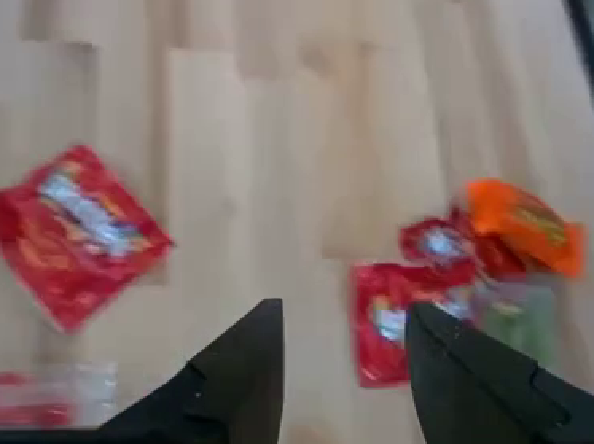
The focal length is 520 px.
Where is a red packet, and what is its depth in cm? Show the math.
Location: (78, 237)
Opposite edges: (27, 178), (119, 290)
Span in pixels = sqrt((119 - 27)**2 + (290 - 178)**2) = 145 px
Physical span ~ 8.0 cm
Distance from the camera = focal length * physical span / span in pixels = 520 * 8.0 / 145 = 28.7 cm
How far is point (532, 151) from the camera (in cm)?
36.5
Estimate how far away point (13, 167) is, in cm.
28.4
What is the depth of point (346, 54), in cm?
35.6
